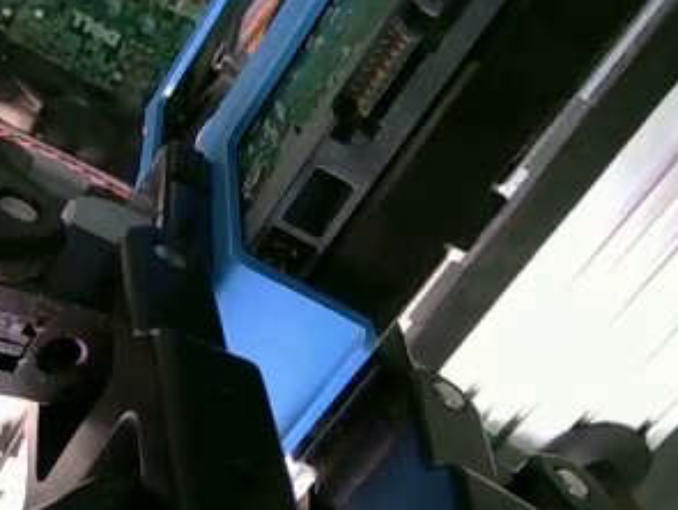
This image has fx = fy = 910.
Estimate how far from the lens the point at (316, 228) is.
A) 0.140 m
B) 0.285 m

A

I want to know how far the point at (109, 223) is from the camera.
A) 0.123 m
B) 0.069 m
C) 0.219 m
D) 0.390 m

A

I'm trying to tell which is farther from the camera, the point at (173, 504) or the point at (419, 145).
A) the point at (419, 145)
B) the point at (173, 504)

A

